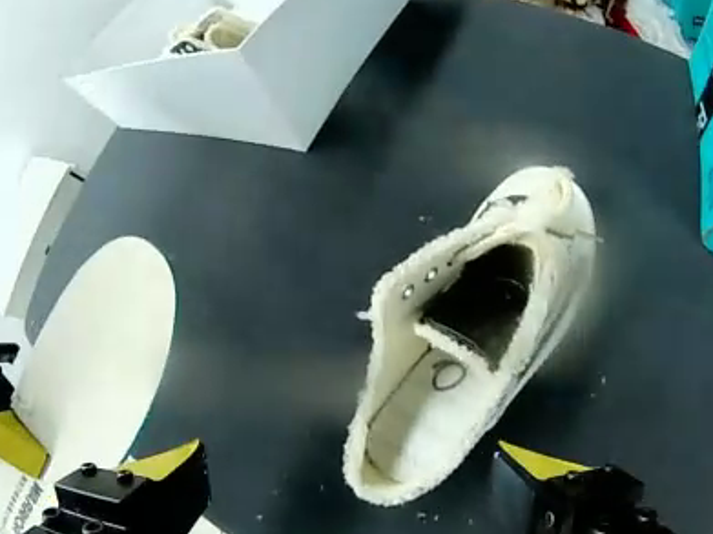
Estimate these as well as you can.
**Question:** Estimate the camera's range to pixel (x=312, y=259).
**Answer:** 0.33 metres

**Question:** Based on this photo, what's the distance between pixel (x=316, y=15) and pixel (x=285, y=6)?
**Answer:** 0.05 metres

**Question:** Identify whichever of pixel (x=622, y=199) and pixel (x=117, y=250) lies farther from the camera.
**Answer:** pixel (x=622, y=199)

**Question:** please estimate depth for pixel (x=316, y=15)
**Answer:** 0.30 metres

